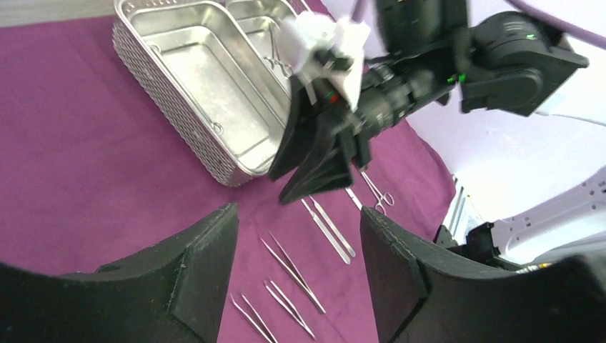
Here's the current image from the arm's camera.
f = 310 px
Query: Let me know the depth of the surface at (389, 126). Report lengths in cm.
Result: The camera is 28.6 cm from the surface at (389, 126).
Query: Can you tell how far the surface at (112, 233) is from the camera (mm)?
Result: Around 298 mm.
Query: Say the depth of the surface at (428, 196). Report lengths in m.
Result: 0.703 m from the camera.
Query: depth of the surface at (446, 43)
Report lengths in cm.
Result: It's 25.1 cm away.
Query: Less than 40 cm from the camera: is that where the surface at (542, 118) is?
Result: no
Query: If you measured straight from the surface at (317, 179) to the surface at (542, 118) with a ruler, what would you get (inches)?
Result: Somewhere around 25.2 in.
